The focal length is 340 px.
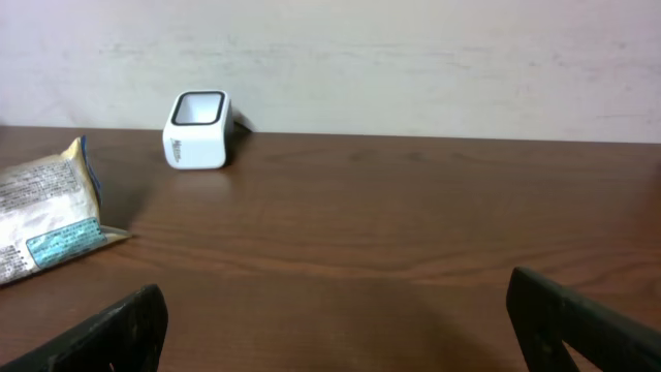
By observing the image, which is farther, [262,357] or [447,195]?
[447,195]

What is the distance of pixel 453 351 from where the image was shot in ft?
0.836

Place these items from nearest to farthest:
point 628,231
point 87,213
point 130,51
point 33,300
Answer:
1. point 33,300
2. point 87,213
3. point 628,231
4. point 130,51

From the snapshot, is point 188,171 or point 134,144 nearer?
point 188,171

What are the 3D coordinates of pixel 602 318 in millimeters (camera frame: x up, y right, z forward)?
(-26, 53, 64)

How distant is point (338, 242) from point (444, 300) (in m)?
0.121

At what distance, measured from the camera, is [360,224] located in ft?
1.271

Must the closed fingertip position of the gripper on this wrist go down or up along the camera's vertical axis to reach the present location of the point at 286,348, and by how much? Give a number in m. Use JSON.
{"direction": "down", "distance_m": 0.092}

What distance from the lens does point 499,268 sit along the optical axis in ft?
1.073

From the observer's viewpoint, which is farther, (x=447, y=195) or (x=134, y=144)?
(x=134, y=144)

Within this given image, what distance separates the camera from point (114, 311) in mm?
74

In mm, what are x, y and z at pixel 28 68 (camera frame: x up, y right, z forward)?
(208, -536, 596)

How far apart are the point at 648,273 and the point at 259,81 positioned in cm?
55.8

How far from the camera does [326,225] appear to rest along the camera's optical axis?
0.386 m

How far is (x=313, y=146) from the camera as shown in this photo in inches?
22.29

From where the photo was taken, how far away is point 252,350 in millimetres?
257

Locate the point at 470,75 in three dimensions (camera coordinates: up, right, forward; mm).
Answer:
(174, 229, 534)

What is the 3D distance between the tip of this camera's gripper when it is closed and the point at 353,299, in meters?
0.215

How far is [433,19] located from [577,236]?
35.3cm

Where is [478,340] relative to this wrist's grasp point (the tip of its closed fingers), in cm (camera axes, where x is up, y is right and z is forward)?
(-8.8, 12.0, 16.8)

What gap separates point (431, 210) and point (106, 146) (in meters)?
0.543

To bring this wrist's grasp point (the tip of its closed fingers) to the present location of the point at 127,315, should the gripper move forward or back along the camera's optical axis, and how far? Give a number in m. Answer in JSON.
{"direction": "back", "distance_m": 0.020}

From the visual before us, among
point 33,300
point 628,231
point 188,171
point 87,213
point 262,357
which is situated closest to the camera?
point 262,357

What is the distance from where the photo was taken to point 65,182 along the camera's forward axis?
0.327 meters

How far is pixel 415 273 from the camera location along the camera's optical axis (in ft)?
1.059

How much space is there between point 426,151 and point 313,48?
24.6 cm

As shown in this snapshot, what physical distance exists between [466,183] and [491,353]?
25.8 cm
